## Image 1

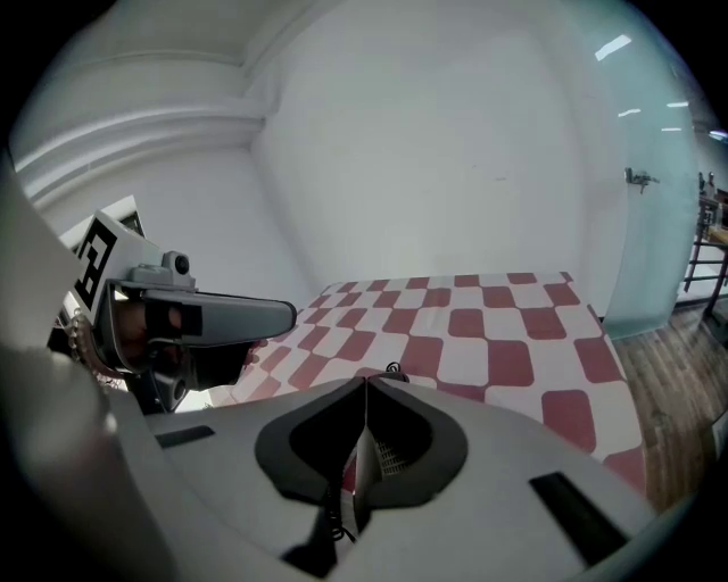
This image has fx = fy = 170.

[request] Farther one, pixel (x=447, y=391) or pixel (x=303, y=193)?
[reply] Pixel (x=303, y=193).
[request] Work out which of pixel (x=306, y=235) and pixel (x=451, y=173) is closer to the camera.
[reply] Pixel (x=451, y=173).
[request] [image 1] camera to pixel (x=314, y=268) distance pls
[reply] 152.9 centimetres.
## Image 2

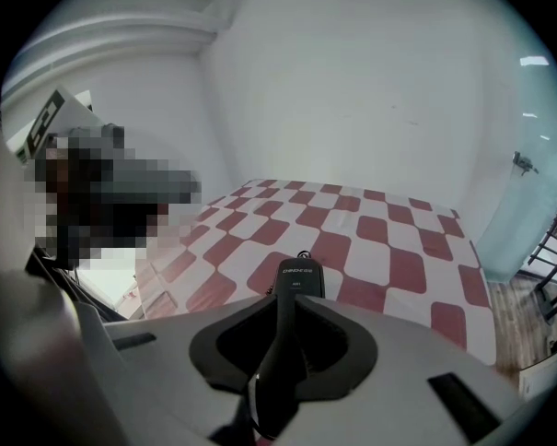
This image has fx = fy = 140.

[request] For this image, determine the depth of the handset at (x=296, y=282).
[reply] 13.7 centimetres.
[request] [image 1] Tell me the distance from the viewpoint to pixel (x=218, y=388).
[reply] 33.8 centimetres.
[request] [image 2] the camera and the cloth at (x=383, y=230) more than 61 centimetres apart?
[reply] No.
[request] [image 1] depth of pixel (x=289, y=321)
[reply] 12.0 centimetres.
